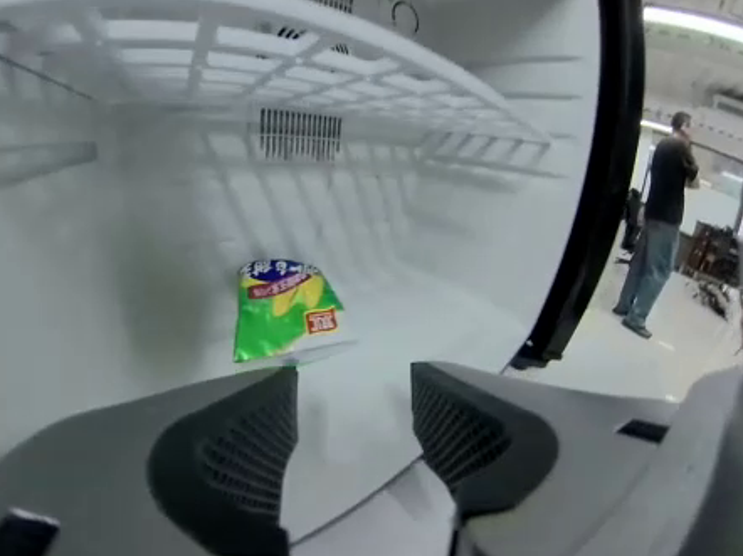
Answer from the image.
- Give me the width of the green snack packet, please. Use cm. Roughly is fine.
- Around 8 cm.
